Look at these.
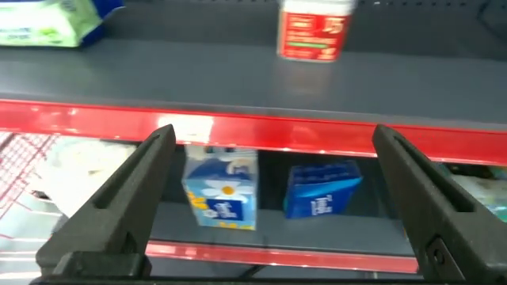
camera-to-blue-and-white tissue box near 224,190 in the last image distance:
20.2 inches
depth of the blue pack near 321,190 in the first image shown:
22.3 inches
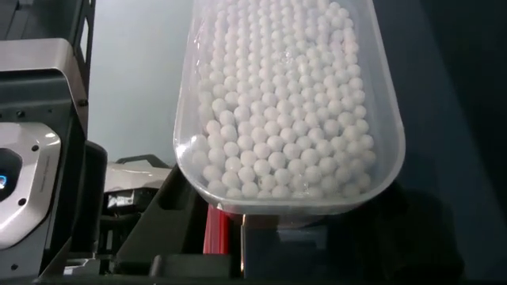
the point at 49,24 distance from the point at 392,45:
16.8 inches
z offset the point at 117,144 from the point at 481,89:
39.3 inches
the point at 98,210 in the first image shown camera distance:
3.0 inches
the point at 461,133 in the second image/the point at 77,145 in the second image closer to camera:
the point at 461,133 in the second image
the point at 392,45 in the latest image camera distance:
7.2 inches
